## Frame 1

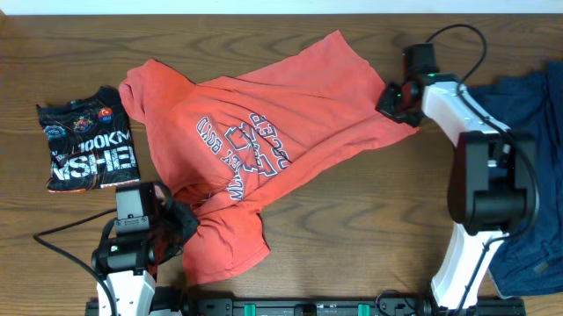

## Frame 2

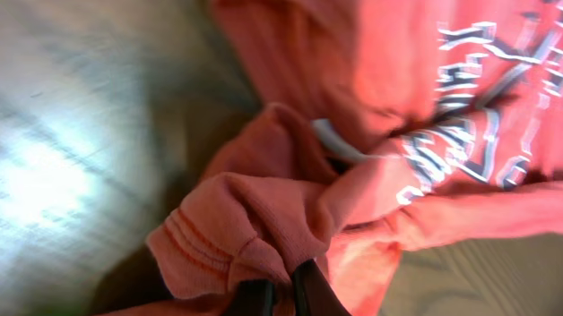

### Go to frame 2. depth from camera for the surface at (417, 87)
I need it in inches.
7.5 in.

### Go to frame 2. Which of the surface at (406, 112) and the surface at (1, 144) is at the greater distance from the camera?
The surface at (406, 112).

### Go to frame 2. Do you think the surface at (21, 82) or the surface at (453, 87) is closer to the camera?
The surface at (21, 82).

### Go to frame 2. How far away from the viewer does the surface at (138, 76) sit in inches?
5.2 in.

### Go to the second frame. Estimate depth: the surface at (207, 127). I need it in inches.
5.9 in.

